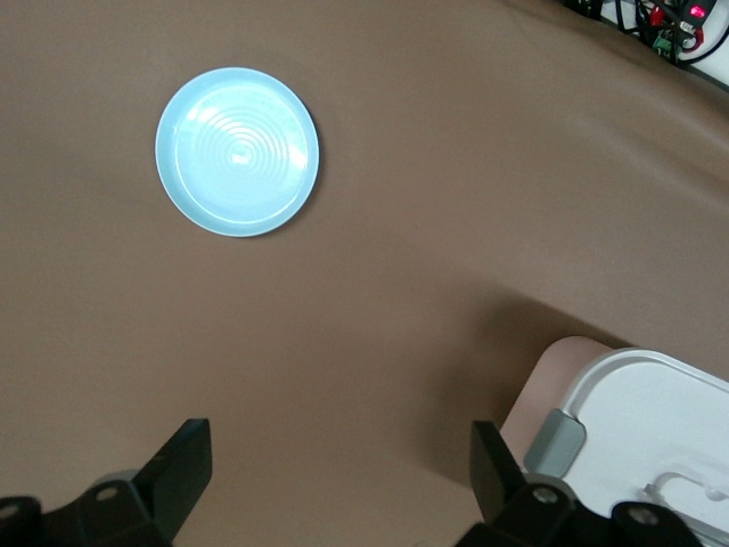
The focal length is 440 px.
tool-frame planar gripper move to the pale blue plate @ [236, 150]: left: 142 millimetres; up: 178 millimetres
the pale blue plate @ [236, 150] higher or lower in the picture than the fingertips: higher
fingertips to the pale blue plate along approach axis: 358 millimetres
